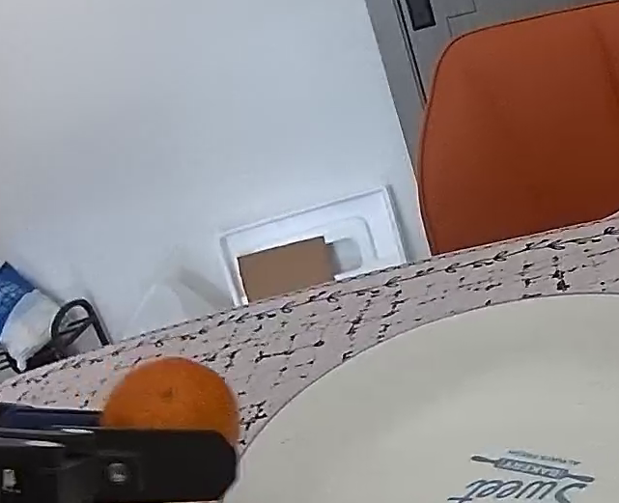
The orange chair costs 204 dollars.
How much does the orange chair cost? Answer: The orange chair costs 204 dollars.
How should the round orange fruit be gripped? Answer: Gently, without squeezing hard
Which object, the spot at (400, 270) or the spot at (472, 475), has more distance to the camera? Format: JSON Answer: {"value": "spot at (400, 270)"}
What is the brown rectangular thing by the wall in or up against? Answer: A white tray-like piece
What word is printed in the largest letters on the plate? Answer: Sweet
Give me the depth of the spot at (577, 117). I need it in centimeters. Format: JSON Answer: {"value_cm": 73.4}
